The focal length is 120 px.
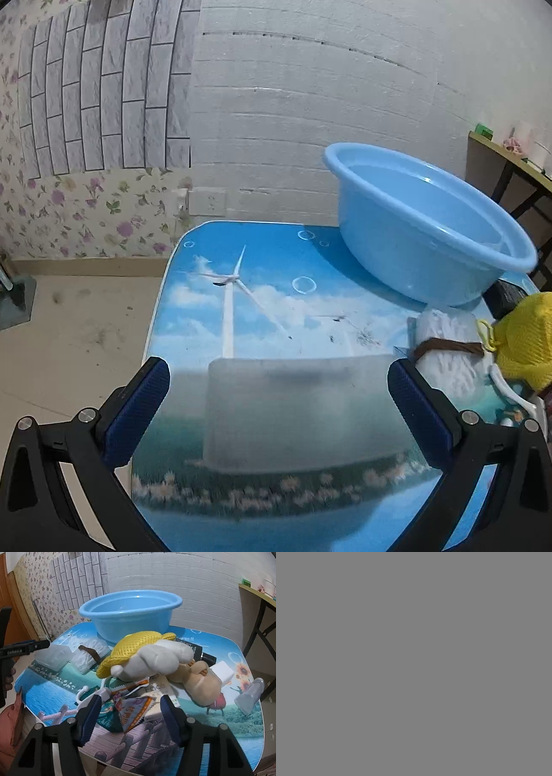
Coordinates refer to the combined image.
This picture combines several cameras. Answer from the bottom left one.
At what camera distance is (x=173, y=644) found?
0.113 meters

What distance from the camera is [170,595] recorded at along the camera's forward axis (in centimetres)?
29.2

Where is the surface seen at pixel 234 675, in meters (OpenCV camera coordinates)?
(0.198, 0.024, 0.187)

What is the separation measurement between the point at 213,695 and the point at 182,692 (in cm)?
5.3

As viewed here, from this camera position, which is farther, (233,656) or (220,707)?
(233,656)

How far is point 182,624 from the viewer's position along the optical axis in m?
0.778

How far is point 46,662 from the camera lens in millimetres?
226

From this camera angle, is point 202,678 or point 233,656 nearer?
point 202,678

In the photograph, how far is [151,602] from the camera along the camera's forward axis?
0.348m

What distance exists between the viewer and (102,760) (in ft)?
0.345

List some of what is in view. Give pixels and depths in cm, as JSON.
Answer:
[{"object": "plush toy", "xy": [152, 658], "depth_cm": 10.6}, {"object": "blue basin", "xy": [130, 615], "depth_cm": 19.0}]

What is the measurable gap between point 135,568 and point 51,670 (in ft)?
2.459

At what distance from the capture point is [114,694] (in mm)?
147

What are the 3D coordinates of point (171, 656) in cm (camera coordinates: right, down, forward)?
(3.1, -0.7, 10.5)

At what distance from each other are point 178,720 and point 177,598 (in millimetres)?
279

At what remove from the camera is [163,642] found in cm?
11.8

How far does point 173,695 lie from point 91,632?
0.302 m

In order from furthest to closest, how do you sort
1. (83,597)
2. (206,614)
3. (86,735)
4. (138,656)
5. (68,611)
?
(68,611), (83,597), (206,614), (138,656), (86,735)
